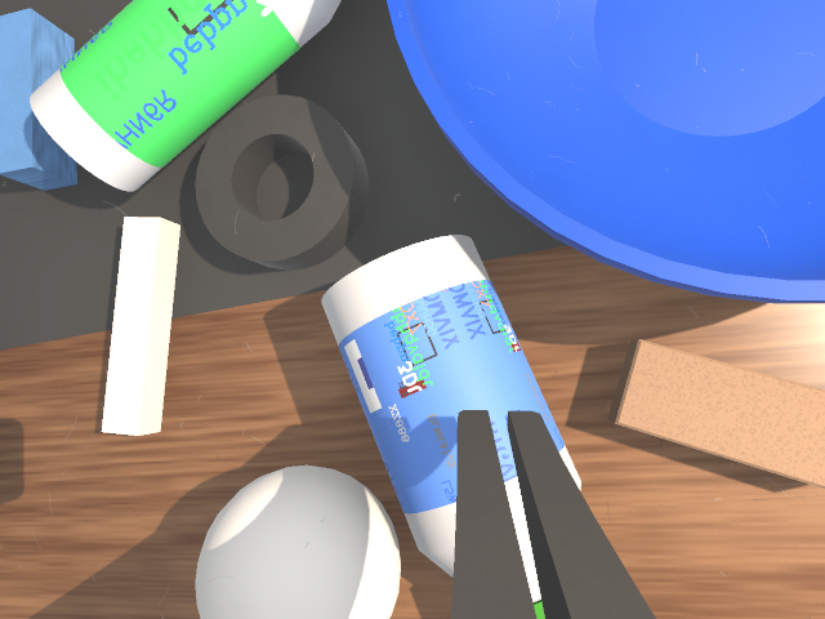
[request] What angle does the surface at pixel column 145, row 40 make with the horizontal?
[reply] 14°
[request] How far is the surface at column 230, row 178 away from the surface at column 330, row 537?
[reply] 5 in
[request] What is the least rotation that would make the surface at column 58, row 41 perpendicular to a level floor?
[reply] 0°
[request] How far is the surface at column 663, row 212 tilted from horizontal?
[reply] 33°
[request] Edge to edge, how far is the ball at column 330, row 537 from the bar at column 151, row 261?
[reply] 2 in
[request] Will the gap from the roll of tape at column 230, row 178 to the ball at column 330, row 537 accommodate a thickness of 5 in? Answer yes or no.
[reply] no
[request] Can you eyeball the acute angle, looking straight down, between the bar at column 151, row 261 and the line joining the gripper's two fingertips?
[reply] 87°
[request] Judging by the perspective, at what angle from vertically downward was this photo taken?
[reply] 14°
